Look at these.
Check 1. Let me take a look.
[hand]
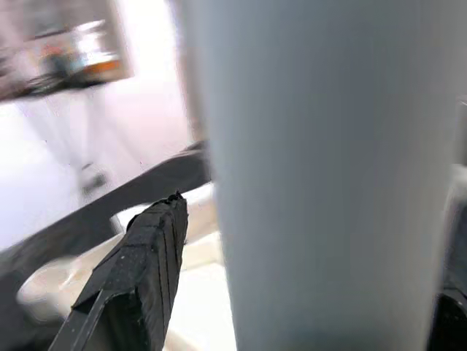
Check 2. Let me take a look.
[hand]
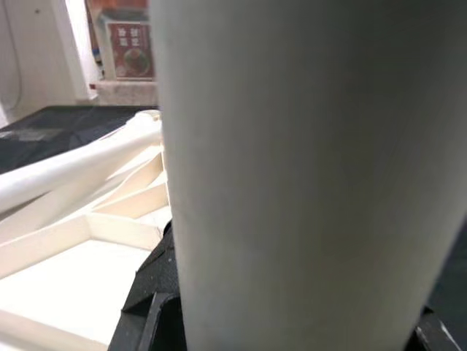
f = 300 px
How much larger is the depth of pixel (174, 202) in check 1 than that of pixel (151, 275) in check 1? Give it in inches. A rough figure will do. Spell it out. one inch
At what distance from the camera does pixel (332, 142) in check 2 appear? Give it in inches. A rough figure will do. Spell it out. two inches
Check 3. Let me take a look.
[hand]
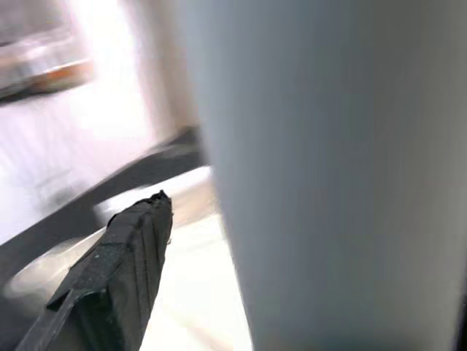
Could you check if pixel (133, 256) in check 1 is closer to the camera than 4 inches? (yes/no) yes
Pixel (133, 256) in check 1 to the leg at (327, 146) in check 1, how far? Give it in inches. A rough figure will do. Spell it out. two inches
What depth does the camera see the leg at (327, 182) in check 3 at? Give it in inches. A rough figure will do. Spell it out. two inches
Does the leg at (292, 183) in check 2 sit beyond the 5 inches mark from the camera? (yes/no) no
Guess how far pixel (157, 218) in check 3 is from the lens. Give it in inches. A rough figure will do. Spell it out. four inches
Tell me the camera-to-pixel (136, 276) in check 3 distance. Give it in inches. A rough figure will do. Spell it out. three inches
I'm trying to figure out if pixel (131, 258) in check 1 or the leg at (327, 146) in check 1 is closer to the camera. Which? the leg at (327, 146) in check 1
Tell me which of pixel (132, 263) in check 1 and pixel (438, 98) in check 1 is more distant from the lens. pixel (132, 263) in check 1
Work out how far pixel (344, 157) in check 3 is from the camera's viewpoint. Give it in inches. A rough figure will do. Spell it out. two inches
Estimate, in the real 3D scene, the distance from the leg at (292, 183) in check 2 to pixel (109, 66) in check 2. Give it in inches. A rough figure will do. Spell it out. forty-six inches
